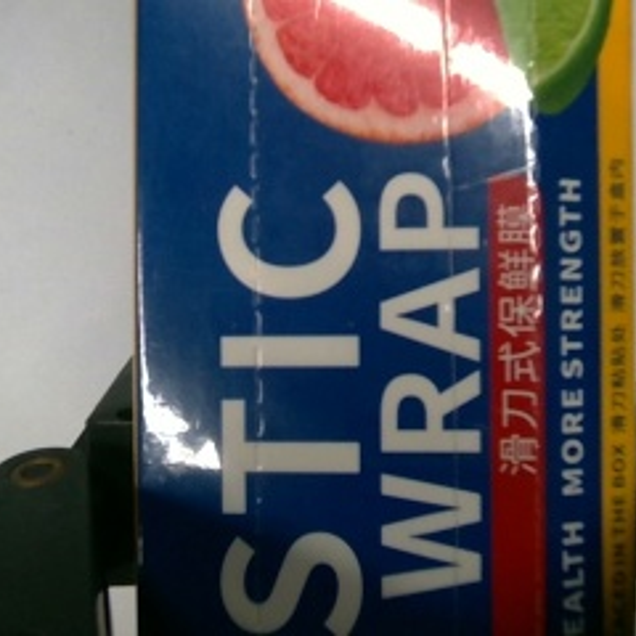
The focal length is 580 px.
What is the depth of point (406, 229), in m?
0.052
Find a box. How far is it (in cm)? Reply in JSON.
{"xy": [388, 364], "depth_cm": 5.3}
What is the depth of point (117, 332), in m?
0.171
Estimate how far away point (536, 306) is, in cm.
5.2
